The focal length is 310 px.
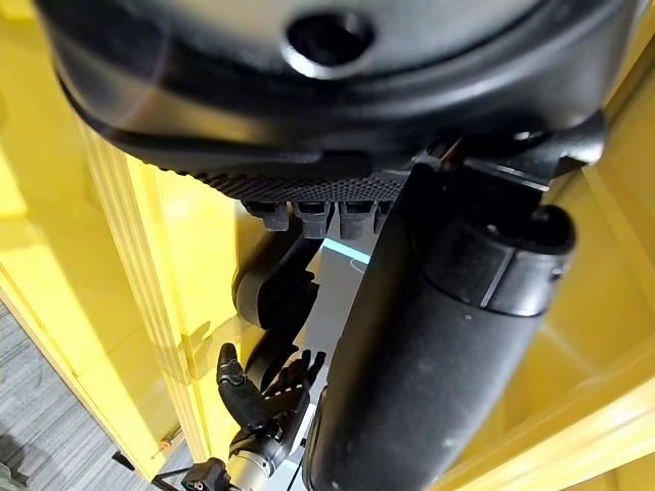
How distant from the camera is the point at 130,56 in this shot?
0.137ft

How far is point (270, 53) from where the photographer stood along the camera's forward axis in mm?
40

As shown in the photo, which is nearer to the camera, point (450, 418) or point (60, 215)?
point (450, 418)

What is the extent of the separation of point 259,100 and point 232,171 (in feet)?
0.080

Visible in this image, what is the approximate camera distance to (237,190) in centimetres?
9.1

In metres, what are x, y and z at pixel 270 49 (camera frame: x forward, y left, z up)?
(0.040, 0.009, 0.027)

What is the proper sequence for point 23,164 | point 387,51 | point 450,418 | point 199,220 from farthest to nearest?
point 23,164 > point 199,220 > point 450,418 > point 387,51

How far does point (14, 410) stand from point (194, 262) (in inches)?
37.30

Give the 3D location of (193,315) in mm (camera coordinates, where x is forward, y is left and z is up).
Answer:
(395, 192, -74)

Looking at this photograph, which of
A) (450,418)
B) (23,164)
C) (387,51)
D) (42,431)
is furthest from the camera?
(42,431)

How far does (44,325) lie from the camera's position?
625 millimetres

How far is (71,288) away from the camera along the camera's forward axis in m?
0.639

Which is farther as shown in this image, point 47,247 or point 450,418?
point 47,247

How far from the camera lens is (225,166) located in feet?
0.203

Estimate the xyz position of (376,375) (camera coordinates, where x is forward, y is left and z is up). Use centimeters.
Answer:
(6.4, -0.7, -2.4)

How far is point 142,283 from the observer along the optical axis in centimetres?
33.4

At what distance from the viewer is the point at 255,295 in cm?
42.5

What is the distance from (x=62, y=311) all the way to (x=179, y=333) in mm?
459

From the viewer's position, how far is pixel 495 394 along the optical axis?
6.1 cm

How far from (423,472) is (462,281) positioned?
0.052 m

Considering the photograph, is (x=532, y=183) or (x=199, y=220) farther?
(x=199, y=220)

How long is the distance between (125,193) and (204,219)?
0.289ft

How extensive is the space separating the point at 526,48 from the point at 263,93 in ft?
0.110
